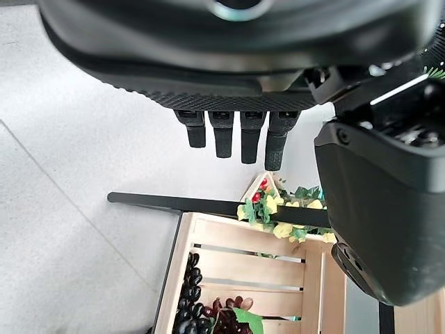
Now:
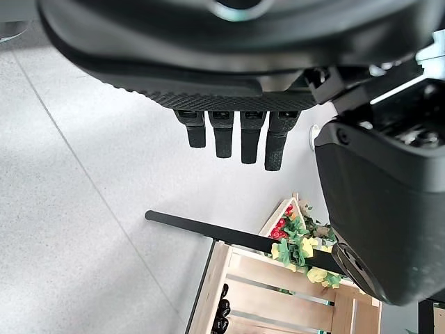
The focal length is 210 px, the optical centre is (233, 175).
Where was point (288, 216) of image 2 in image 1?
[263, 189]
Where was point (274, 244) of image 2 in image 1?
[239, 206]
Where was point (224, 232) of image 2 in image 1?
[192, 203]
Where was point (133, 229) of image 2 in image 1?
[94, 213]
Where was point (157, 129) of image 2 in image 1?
[110, 103]
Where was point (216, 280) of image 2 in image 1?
[182, 247]
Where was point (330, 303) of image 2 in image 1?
[301, 261]
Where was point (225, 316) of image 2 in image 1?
[197, 284]
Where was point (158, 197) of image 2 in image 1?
[121, 178]
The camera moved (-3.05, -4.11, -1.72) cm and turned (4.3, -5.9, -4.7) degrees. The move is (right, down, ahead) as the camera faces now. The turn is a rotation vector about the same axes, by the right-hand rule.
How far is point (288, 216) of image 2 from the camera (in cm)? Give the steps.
Match in image 1: (263, 189)
Lens distortion: small
Without the rotation = (263, 189) rotated by (-4.3, 5.9, 4.7) degrees = (284, 209)
Shift in y = 209 - 216 = -7 px, too small to triangulate
Depth by eye ≈ 129.4 cm
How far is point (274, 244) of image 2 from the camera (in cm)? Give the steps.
Match in image 1: (239, 206)
Lens distortion: small
Without the rotation = (239, 206) rotated by (-4.3, 5.9, 4.7) degrees = (258, 224)
Shift in y = 224 - 244 = -20 px
Pixels from centre = 224 - 175 = 49 px
Depth = (focal length · move down - pixels from centre · move ahead) / shift = (210 · (-4.11) - 49 · (-1.72)) / (-20) = (-863.1 - (-84.28)) / (-20) = -778.82 / (-20) = 38.9 cm
